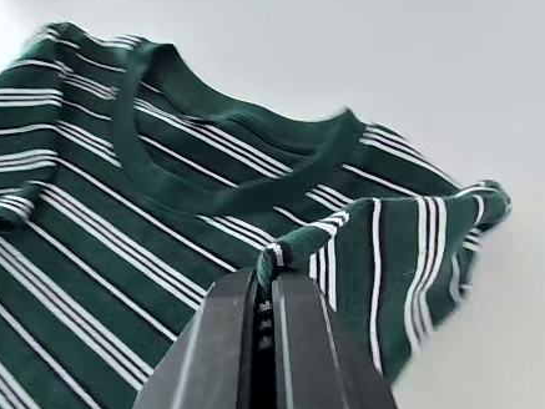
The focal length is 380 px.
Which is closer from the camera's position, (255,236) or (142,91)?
(255,236)

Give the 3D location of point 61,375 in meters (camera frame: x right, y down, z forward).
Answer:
(-0.082, 0.067, 0.141)

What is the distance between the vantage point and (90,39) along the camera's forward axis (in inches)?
10.53

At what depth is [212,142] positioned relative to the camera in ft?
0.677

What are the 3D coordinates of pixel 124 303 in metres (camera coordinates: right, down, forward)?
(-0.063, 0.042, 0.157)

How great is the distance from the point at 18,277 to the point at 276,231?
120mm

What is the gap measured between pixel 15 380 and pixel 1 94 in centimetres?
17.4

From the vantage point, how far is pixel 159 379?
0.193 feet

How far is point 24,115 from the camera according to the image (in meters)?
0.230

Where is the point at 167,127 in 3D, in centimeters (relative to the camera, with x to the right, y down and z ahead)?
(-5.8, -4.2, 21.7)

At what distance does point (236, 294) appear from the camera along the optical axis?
0.249 ft

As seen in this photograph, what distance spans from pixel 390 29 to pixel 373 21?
0.046ft

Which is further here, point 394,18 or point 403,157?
point 394,18

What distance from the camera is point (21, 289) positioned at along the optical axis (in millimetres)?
166

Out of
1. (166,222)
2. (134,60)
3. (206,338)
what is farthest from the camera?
(134,60)

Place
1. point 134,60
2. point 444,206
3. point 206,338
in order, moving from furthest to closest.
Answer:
point 134,60 > point 444,206 > point 206,338

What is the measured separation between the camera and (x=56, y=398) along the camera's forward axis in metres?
0.136

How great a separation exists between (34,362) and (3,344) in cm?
1.8

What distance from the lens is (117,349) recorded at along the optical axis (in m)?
0.145

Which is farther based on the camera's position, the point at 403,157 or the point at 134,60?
the point at 134,60

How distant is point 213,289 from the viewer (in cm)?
7.9

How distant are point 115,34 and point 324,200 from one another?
21.7 cm
